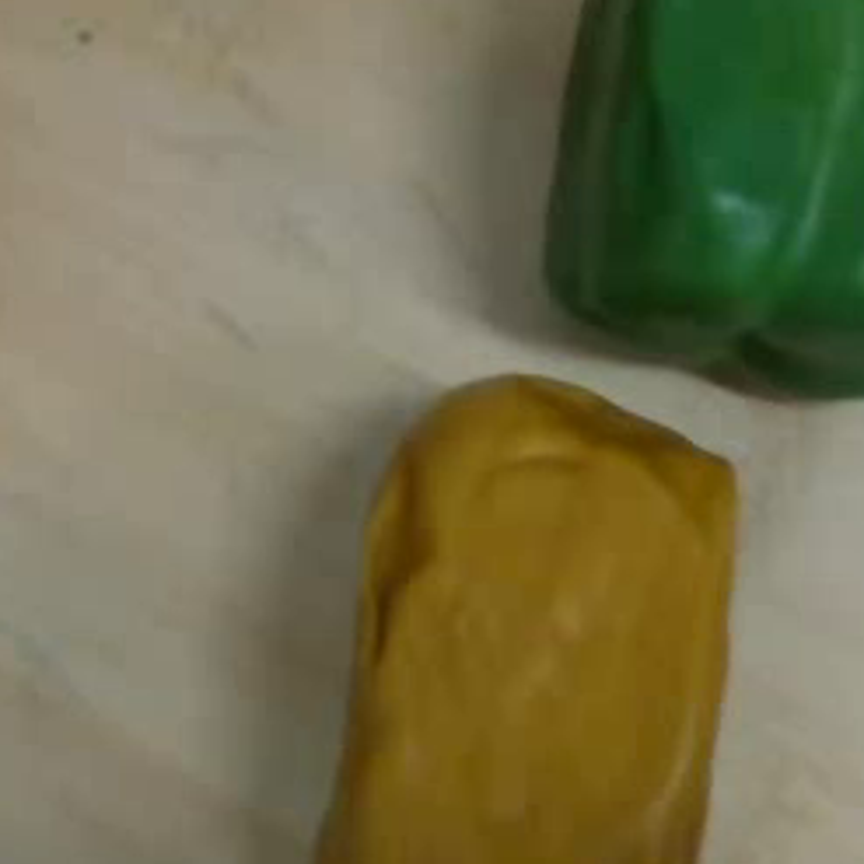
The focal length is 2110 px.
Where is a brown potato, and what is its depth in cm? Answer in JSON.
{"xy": [529, 701], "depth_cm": 27.7}
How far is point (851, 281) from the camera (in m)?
0.28
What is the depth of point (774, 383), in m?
0.32
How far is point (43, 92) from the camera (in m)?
0.33
